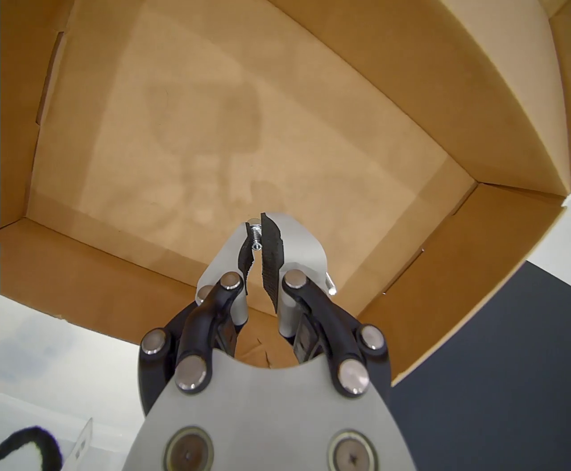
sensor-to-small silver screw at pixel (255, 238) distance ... 123 millimetres
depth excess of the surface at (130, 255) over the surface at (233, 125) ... 27 millimetres
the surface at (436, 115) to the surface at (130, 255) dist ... 238 millimetres
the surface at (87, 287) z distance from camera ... 134 millimetres
